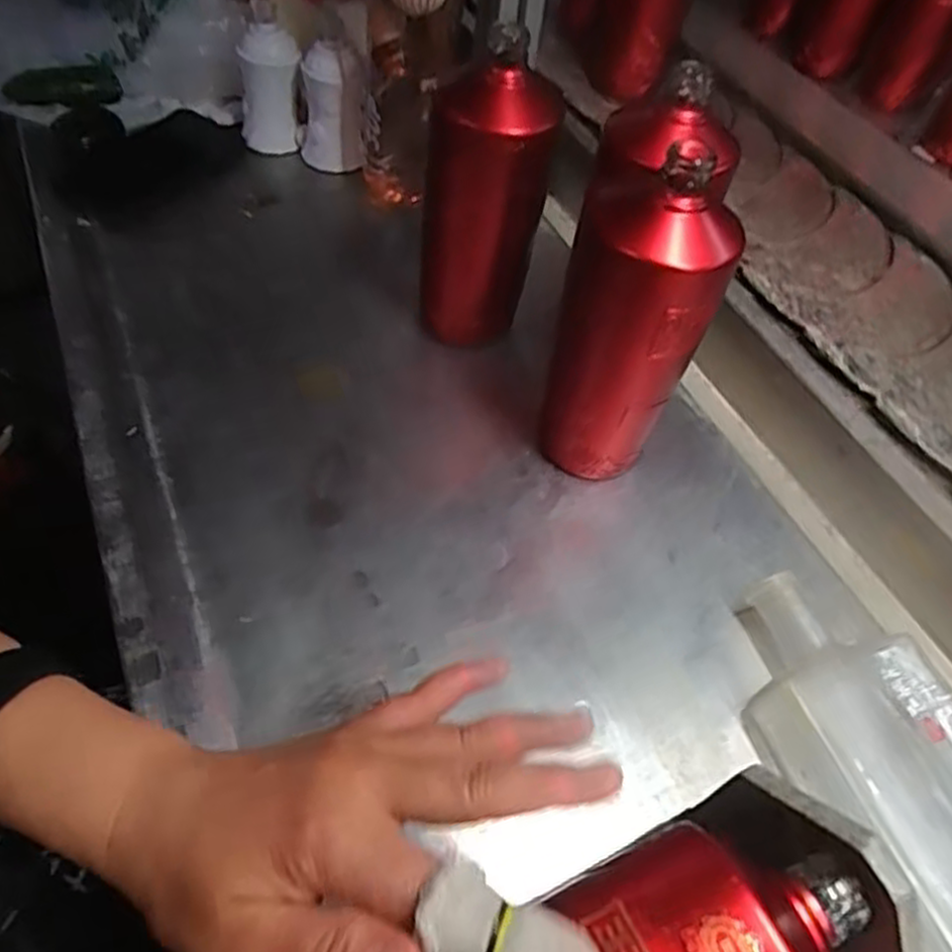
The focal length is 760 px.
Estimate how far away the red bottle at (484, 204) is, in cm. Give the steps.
Opposite edges: (516, 21), (446, 344)
Real span ≈ 22.7 cm
Span in the image = √((516 - 446)² + (344 - 21)²) = 330 px
Depth = focal length × real span / span in the image = 760 × 22.7 / 330 = 52.3 cm
